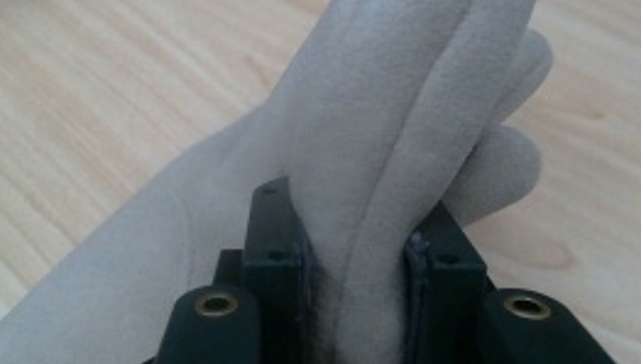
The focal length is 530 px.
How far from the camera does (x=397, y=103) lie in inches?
3.21

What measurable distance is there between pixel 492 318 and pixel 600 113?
0.162m

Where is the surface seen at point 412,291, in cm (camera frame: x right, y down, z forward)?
(1.4, 1.7, 8.2)

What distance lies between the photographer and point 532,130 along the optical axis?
198 mm

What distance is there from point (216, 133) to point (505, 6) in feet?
0.417

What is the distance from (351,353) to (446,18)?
0.053m

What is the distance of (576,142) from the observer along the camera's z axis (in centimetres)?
19.5

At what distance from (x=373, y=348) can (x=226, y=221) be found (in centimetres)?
7.3

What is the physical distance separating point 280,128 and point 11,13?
0.546 feet

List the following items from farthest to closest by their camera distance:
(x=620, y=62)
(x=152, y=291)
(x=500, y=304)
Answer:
(x=620, y=62) > (x=152, y=291) > (x=500, y=304)

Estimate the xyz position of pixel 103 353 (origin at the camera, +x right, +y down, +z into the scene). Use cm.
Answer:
(-5.1, 4.1, 12.1)

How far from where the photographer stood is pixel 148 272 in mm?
145

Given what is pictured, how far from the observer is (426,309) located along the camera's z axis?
0.077 meters

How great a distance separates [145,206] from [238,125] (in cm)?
4.4

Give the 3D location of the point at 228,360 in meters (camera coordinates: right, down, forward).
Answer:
(-0.011, 0.021, 0.060)

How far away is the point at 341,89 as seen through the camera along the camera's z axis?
0.274 feet

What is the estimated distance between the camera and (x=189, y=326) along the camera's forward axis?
6.5cm

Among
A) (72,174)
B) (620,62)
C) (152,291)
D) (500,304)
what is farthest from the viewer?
(620,62)

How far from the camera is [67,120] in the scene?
0.195 m

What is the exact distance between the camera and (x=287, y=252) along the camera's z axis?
0.254 feet

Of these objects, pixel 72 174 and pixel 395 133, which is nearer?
pixel 395 133

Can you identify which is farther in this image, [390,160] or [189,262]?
[189,262]

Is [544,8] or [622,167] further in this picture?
[544,8]
